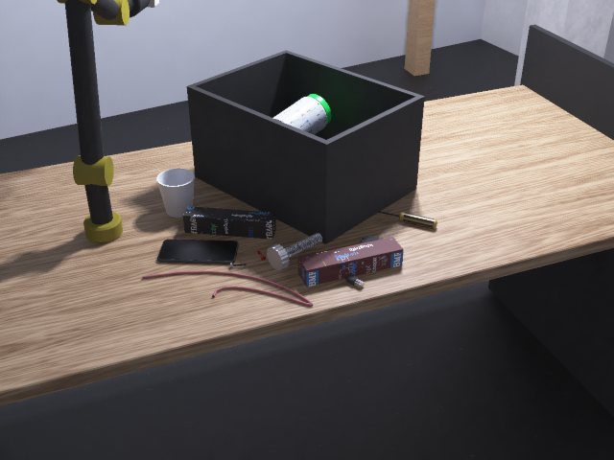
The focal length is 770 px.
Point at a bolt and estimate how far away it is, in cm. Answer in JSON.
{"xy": [283, 255], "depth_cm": 142.4}
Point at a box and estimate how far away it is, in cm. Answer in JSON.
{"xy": [349, 261], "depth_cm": 141.0}
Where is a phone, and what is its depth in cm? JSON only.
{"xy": [199, 251], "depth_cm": 148.8}
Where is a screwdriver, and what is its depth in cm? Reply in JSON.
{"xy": [415, 219], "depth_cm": 156.9}
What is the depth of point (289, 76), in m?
1.825
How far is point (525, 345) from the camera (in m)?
2.370
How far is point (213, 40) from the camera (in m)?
3.854
